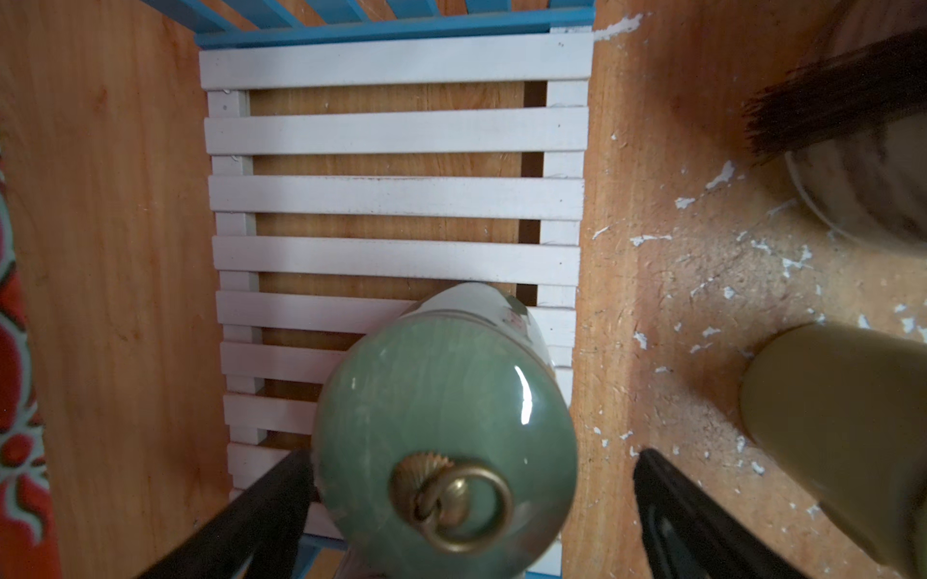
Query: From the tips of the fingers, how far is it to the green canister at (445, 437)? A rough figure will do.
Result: 2 cm
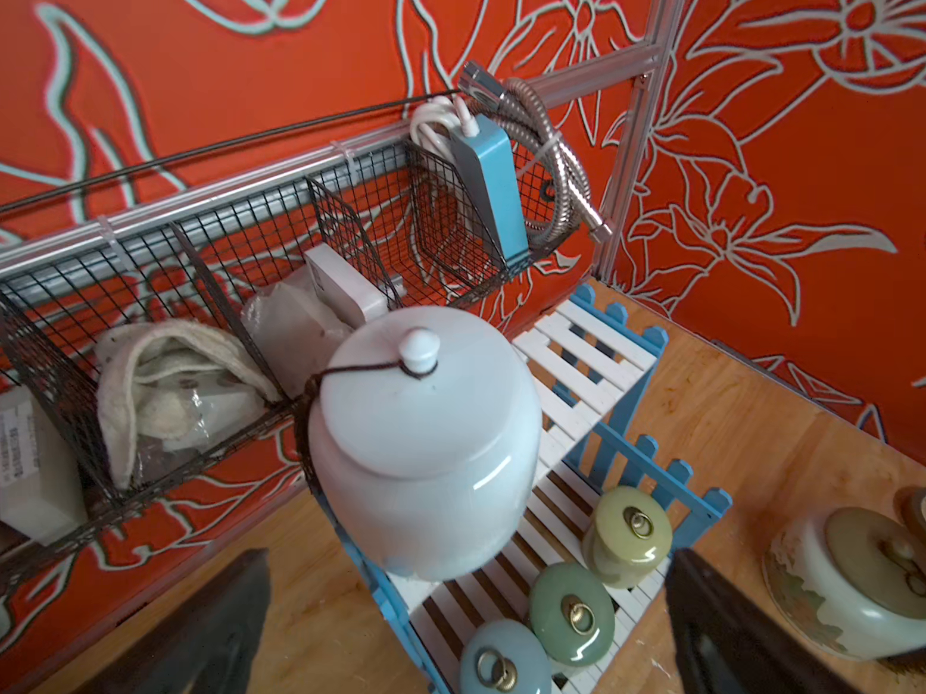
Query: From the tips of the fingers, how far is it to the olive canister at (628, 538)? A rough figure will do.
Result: 38 cm
